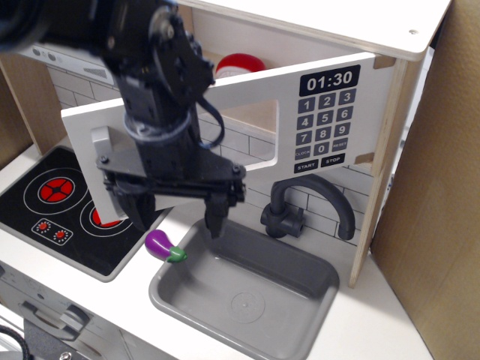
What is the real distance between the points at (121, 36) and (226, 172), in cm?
12.9
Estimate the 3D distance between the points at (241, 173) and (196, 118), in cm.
5.1
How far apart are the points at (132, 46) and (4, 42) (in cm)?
5.8
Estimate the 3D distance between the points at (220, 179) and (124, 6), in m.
0.138
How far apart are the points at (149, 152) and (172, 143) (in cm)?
2.0
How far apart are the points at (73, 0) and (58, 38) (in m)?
0.015
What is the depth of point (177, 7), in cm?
21.4
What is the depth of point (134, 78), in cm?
24.0
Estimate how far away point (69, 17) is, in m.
0.170
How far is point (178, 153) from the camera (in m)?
0.281
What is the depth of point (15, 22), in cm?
14.4
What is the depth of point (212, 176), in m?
0.298
